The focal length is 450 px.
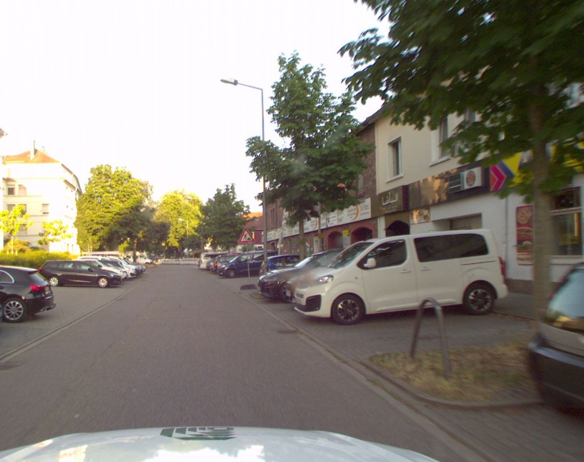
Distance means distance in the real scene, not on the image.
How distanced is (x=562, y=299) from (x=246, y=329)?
6.03m

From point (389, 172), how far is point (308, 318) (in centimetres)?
1263

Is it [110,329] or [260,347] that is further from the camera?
[110,329]

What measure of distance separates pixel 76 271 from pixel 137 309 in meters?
11.5

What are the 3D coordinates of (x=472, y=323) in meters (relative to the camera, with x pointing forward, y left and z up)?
(9.74, -3.39, -1.81)

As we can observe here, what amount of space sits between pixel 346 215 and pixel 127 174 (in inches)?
737

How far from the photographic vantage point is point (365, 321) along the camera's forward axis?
34.2 feet

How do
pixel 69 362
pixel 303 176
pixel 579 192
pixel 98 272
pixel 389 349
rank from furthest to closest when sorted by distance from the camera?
pixel 98 272, pixel 303 176, pixel 579 192, pixel 389 349, pixel 69 362

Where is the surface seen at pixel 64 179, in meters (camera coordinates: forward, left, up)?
(63.46, 34.54, 7.93)

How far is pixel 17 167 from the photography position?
61998mm

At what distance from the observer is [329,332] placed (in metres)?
9.18

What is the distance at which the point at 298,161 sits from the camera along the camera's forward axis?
17.9 m

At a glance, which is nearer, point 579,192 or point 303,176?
point 579,192

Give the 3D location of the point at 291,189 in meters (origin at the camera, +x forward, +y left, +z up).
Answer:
(19.89, 0.17, 1.72)

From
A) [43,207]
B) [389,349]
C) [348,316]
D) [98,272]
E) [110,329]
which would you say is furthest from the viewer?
[43,207]

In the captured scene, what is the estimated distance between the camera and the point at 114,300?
16.8 metres

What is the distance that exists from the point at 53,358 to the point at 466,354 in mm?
6039

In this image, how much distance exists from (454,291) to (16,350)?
9.16m

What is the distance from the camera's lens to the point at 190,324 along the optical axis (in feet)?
32.6

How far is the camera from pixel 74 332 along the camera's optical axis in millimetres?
8840

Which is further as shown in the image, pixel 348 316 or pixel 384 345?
pixel 348 316

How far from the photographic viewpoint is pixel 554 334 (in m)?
4.48

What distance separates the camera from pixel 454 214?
56.6 ft
